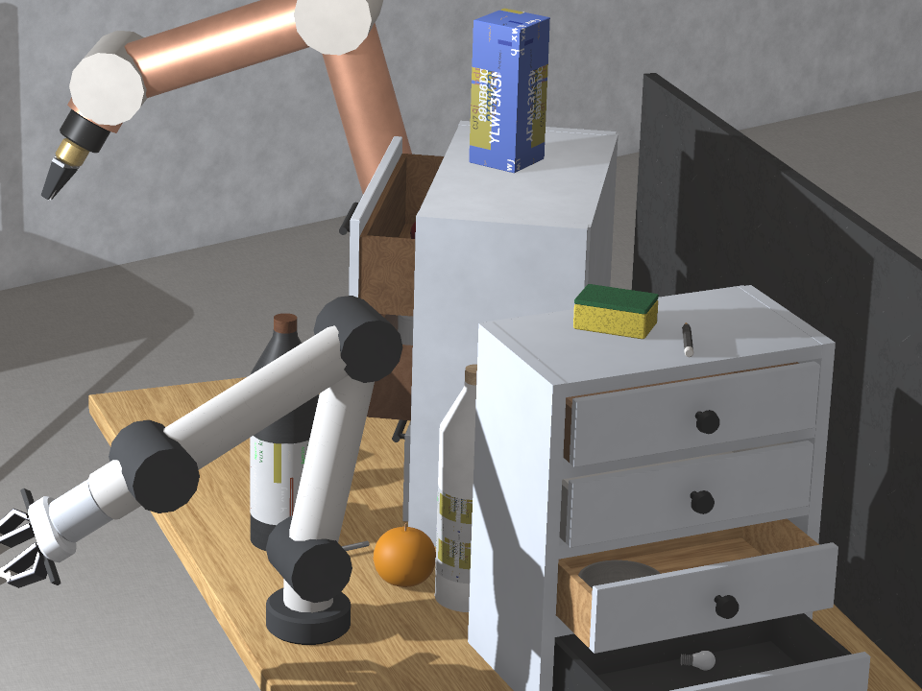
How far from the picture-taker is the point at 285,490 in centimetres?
375.5

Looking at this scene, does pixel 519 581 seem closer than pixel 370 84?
Yes

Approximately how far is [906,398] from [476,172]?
2.056 ft

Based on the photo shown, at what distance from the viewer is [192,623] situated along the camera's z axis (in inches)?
200.26

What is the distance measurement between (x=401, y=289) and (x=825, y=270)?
58.3cm

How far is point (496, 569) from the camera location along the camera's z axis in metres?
3.469

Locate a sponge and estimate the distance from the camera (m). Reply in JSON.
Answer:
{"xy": [616, 311], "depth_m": 3.387}

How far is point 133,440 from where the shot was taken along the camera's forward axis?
10.847 feet

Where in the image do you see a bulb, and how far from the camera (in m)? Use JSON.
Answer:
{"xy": [699, 659], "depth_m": 3.476}

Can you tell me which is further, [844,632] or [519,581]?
[844,632]

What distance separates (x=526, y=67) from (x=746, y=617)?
2.693 feet

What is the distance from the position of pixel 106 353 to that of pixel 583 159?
8.242 feet

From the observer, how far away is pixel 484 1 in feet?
23.286

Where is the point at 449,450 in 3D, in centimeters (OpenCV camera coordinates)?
(-1.3, 12.8, 358.1)

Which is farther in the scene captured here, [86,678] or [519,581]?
[86,678]

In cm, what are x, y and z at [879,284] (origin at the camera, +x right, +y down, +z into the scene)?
(53.5, -7.8, 374.8)

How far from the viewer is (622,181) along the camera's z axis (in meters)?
7.344

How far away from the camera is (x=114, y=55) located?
4.207m

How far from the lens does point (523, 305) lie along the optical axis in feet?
12.068
